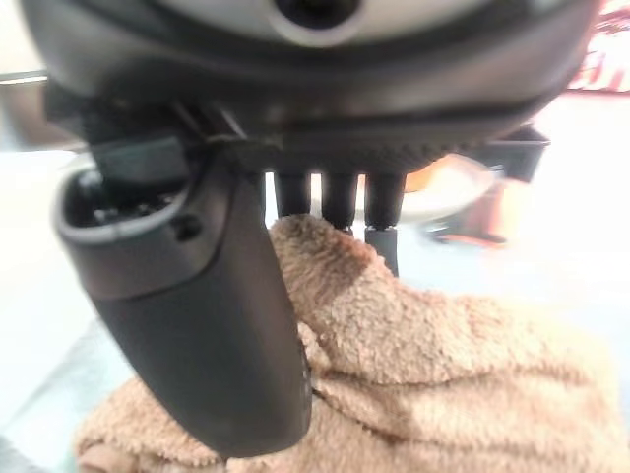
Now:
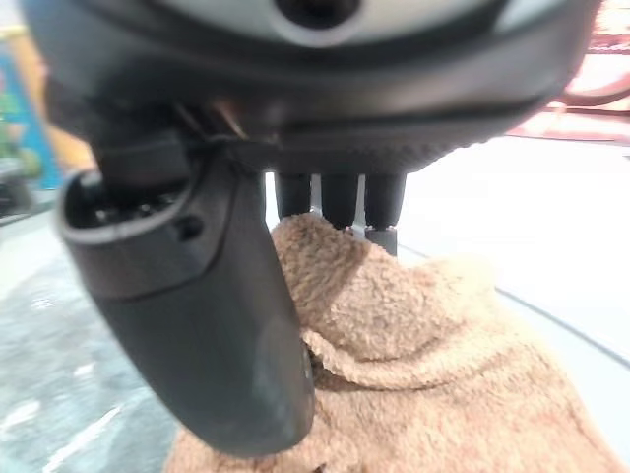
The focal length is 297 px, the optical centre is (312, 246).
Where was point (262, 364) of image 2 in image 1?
moved
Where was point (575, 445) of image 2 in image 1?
out of view
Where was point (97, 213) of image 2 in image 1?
on the gripper
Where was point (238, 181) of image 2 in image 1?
on the gripper
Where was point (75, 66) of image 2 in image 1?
on the gripper
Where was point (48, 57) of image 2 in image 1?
on the gripper
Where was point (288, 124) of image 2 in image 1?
on the gripper
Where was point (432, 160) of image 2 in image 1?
on the gripper
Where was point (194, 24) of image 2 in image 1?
on the gripper
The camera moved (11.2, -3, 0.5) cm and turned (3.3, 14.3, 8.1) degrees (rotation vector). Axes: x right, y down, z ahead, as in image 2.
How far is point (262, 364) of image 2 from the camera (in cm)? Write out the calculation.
In image 1: it moved, so can't triangulate
Depth ≈ 6.4 cm
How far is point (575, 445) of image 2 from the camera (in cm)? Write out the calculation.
In image 1: out of view, so can't triangulate
Depth ≈ 9.5 cm
